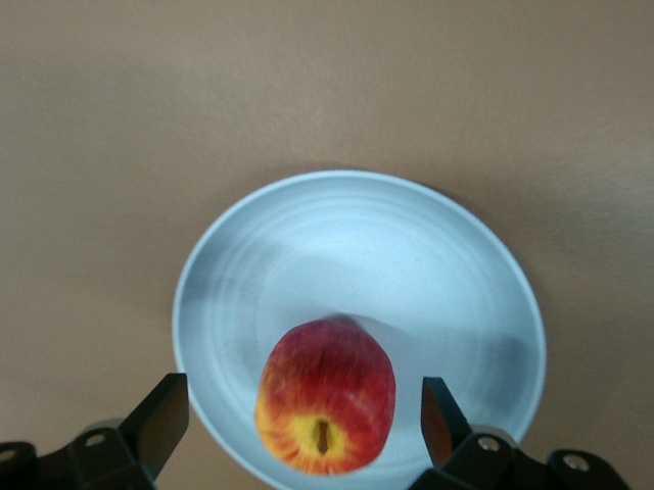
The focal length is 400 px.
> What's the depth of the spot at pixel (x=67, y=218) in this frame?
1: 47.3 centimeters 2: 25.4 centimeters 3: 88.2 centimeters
2
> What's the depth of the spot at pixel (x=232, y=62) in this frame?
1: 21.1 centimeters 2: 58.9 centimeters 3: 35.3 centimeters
1
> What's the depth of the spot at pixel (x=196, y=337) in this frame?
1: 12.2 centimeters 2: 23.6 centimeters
2
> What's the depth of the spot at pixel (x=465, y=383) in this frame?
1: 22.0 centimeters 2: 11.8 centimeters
1
